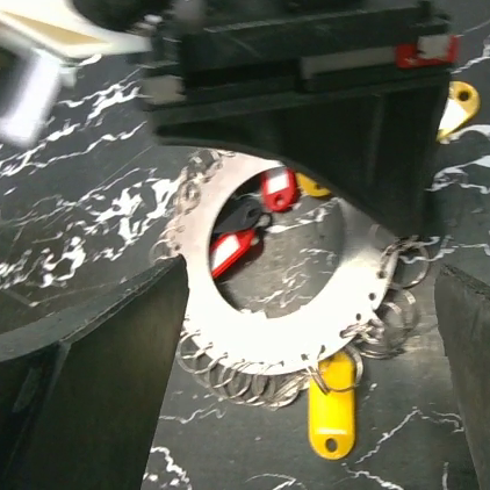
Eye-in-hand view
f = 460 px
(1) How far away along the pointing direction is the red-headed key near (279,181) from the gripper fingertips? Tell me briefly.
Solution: About 10.3 centimetres.
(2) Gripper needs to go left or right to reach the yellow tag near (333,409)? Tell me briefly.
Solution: Right, I think.
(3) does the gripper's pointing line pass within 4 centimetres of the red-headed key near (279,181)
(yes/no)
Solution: No
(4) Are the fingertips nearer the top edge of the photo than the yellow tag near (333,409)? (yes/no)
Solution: Yes.
